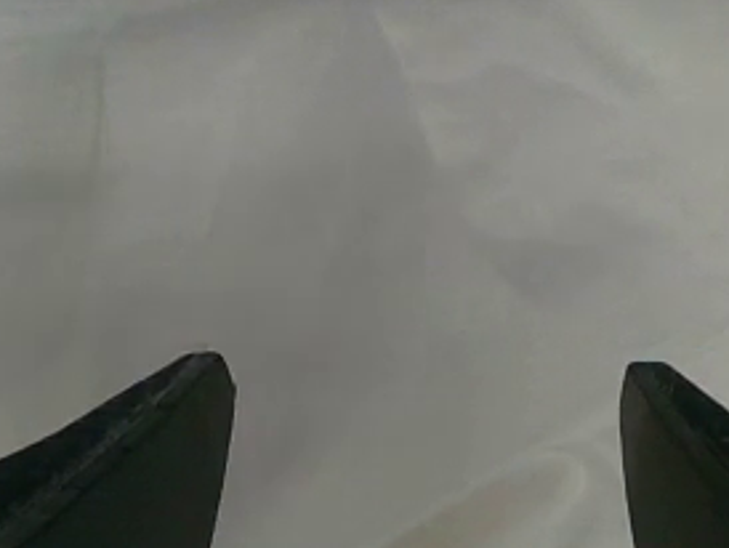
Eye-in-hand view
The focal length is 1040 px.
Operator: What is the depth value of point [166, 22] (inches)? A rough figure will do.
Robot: about 9 in
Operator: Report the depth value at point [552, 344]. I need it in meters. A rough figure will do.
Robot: about 0.28 m
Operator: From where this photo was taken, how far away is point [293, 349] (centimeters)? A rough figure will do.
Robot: about 26 cm
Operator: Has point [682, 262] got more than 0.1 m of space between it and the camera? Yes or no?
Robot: yes
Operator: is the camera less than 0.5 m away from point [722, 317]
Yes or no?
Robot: yes
